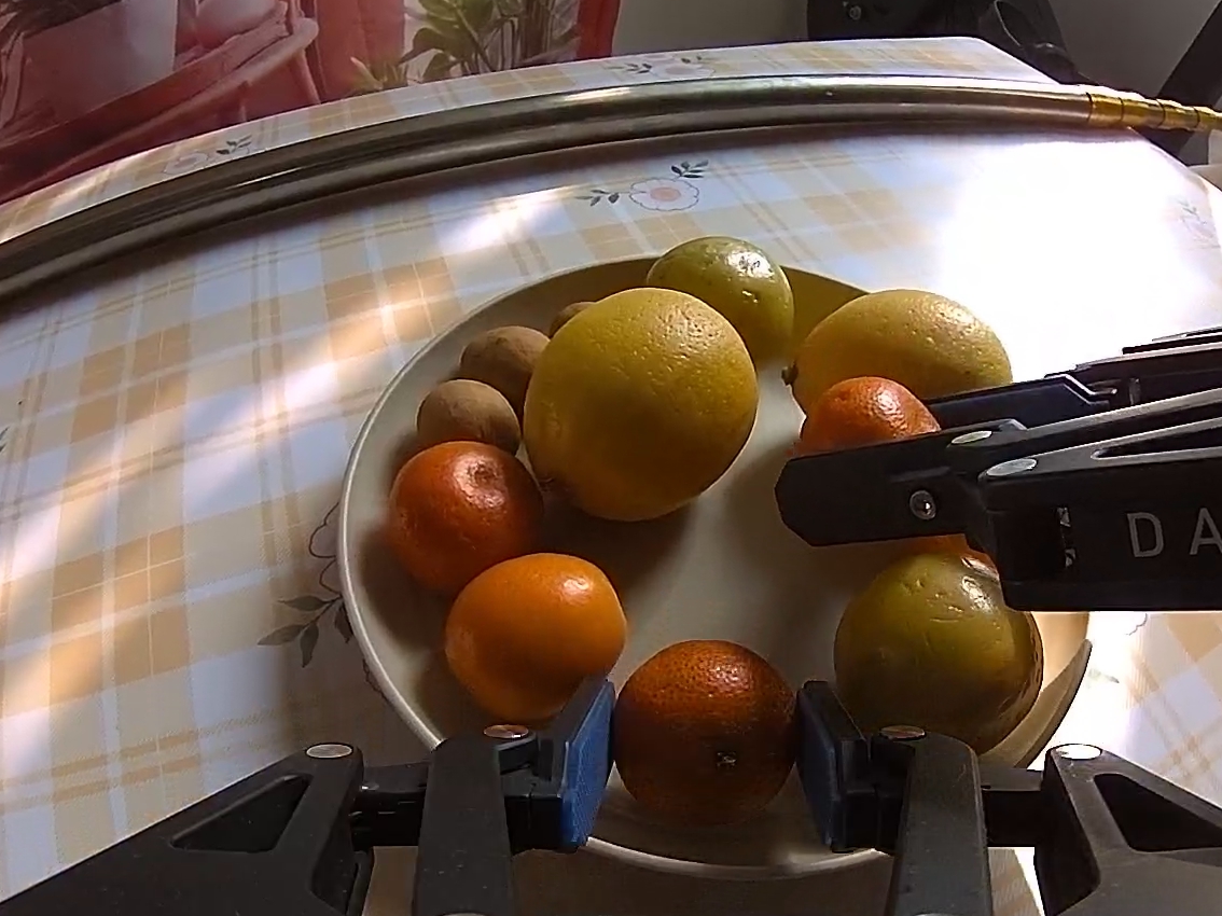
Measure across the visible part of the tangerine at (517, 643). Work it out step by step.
True size ≈ 3.8 cm
Endpoints: (463, 686), (603, 575)
Size in pixels = √((603 − 463)² + (686 − 575)²) = 179 px
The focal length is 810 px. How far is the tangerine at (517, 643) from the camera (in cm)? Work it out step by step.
Distance = focal length × true size / size in pixels = 810 × 3.8 / 179 = 17.2 cm
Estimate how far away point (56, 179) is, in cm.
44.6
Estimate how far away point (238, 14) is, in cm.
51.5
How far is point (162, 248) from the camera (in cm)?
29.1
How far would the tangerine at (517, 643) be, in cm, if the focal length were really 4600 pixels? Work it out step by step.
Distance = focal length × true size / size in pixels = 4600 × 3.8 / 179 = 97.7 cm
